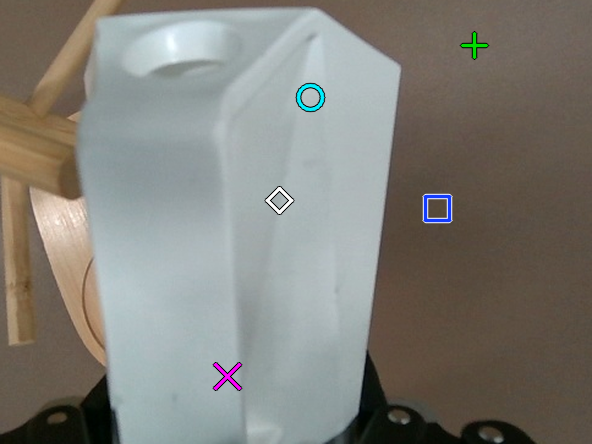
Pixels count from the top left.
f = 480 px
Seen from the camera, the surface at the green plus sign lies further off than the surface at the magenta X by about 284 millimeters.
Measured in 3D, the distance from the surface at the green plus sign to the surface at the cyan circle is 328 millimeters.
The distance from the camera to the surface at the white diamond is 98 millimeters.
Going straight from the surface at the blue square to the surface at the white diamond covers 305 millimeters.
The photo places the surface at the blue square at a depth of 380 millimeters.
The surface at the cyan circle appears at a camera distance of 98 millimeters.
